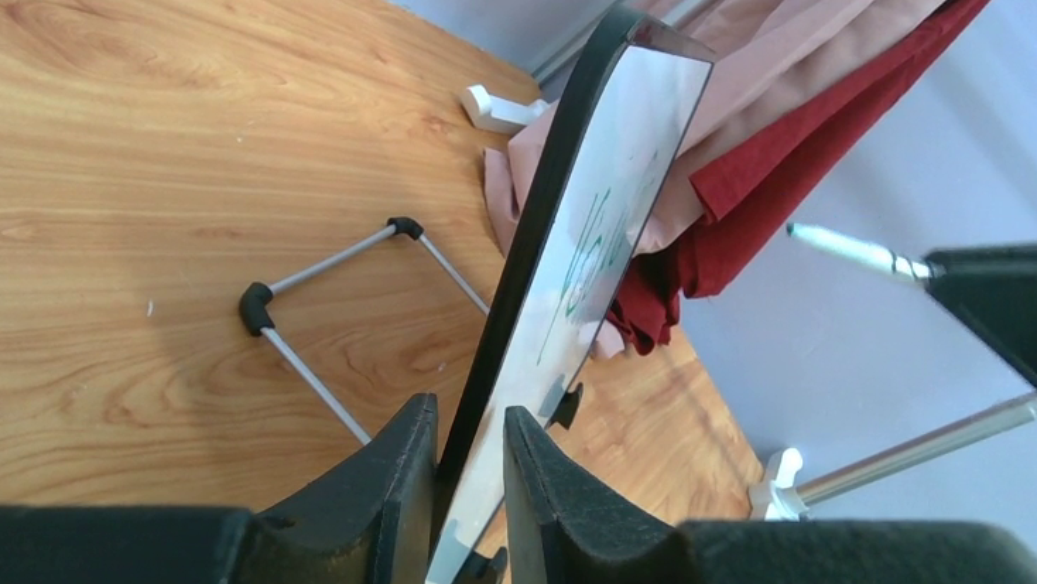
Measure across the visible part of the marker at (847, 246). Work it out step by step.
Actual span ≈ 5.5 cm
Edges: (787, 223), (928, 278)
Span in the image = √((928 − 787)² + (278 − 223)²) = 151 px
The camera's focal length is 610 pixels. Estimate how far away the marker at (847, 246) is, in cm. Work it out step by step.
Depth = focal length × actual span ÷ span in the image = 610 × 5.5 ÷ 151 = 22.2 cm
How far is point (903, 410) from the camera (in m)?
0.737
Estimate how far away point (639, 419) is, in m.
0.537
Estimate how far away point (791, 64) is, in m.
0.417
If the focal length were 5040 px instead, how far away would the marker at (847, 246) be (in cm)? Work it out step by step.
Depth = focal length × actual span ÷ span in the image = 5040 × 5.5 ÷ 151 = 183.6 cm
